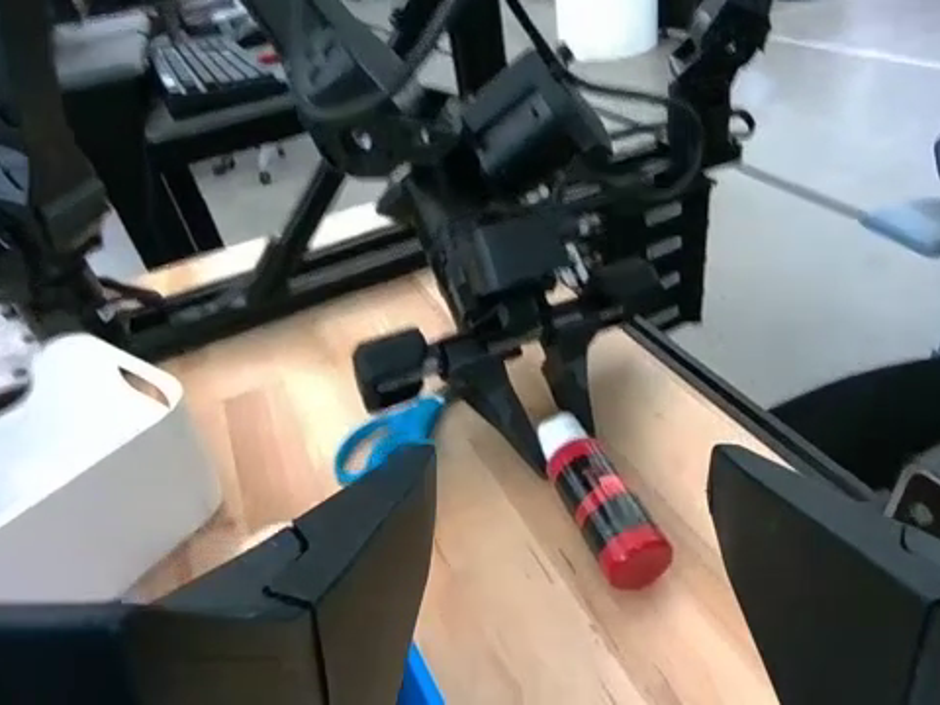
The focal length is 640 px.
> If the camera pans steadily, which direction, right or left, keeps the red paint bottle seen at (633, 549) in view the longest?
Right
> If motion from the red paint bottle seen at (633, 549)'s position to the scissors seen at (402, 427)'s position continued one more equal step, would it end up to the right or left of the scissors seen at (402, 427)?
Left
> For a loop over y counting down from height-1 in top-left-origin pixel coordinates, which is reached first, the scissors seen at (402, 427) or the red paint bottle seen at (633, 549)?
The red paint bottle
